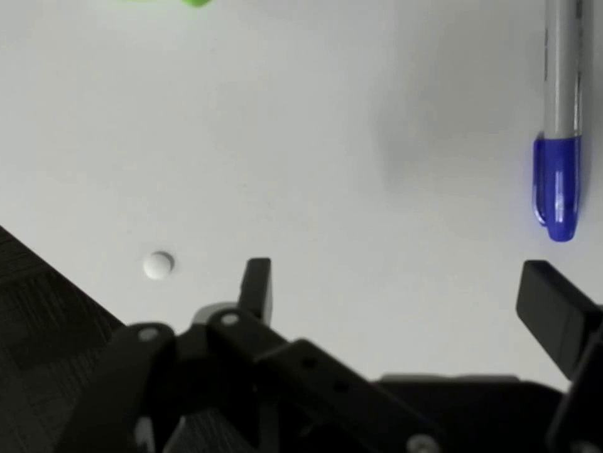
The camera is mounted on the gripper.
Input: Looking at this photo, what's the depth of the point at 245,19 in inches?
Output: 7.9
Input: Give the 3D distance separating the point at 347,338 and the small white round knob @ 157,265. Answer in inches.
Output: 4.1
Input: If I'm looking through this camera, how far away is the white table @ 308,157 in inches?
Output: 8.5
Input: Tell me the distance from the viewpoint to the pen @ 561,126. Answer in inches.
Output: 8.3
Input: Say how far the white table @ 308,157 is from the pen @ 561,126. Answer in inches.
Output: 4.7
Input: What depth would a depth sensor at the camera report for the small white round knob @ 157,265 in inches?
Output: 8.7
